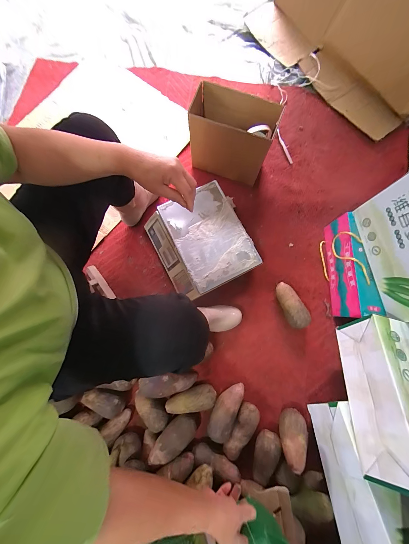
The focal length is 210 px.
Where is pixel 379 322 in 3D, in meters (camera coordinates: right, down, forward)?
(0.460, 0.134, 0.540)

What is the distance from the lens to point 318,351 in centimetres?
71.8

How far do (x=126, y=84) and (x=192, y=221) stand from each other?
2.581 ft

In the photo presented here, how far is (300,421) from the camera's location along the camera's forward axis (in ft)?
2.046

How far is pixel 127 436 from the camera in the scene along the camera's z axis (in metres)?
0.637

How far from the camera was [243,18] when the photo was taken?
973 mm

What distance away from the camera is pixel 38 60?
97.1 cm

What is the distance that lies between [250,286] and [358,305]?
32.8 centimetres

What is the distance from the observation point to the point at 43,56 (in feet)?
3.354

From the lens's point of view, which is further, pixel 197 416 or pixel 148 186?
pixel 197 416

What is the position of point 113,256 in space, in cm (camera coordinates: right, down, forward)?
(-34.9, -6.0, 78.5)

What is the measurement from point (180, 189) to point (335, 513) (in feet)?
2.819

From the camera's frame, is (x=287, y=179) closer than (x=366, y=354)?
No

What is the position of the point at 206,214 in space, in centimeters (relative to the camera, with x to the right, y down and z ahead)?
(0.6, -19.5, 70.0)

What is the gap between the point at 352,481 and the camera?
1.601 ft

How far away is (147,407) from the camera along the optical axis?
2.095 ft

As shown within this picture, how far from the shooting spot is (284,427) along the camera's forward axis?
61.9 cm

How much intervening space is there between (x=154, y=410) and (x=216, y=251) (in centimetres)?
53.7

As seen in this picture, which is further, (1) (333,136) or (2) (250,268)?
(1) (333,136)

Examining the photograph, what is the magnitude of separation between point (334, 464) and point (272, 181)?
91.8 centimetres

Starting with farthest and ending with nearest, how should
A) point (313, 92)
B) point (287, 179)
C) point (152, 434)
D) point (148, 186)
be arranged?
point (313, 92) → point (287, 179) → point (152, 434) → point (148, 186)

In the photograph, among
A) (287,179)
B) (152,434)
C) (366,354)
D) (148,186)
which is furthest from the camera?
(287,179)

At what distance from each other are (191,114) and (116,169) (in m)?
0.420
